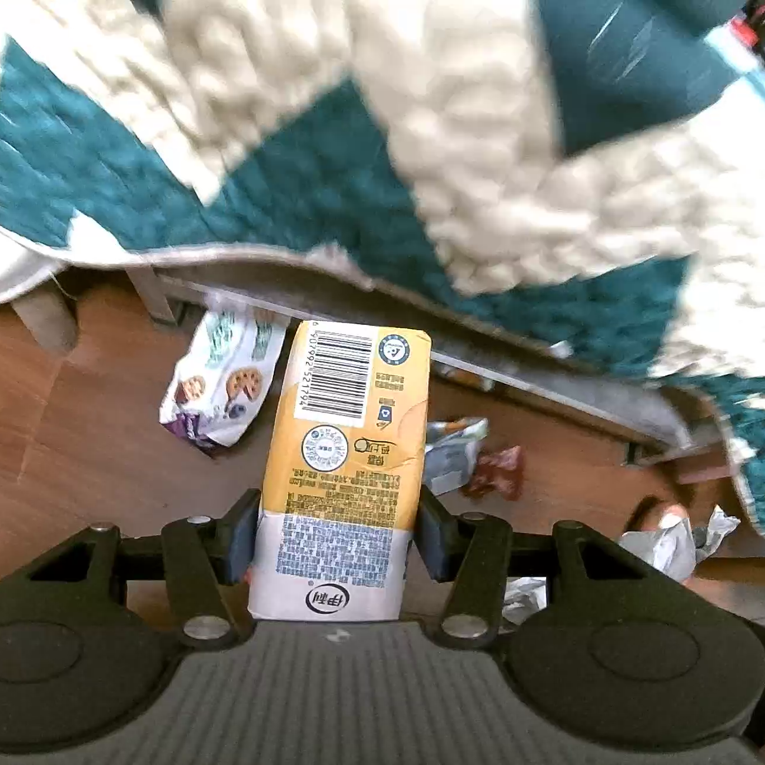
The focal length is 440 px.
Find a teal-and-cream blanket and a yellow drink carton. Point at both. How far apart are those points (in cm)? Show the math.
Teal-and-cream blanket: at (342, 135), depth ≈ 12.5 cm
Yellow drink carton: at (351, 448), depth ≈ 11.7 cm
Difference in the image plane ≈ 9.7 cm
Depth difference = 12.5 - 11.7 = 0.8 cm
Total distance = sqrt(difference in the image plane^2 + depth difference^2) = sqrt(9.7^2 + 0.8^2) = 9.7 cm
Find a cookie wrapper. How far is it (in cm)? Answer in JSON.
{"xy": [221, 388], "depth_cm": 38.1}
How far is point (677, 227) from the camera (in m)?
0.11
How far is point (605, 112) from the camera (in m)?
0.09
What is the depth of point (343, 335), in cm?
12.3
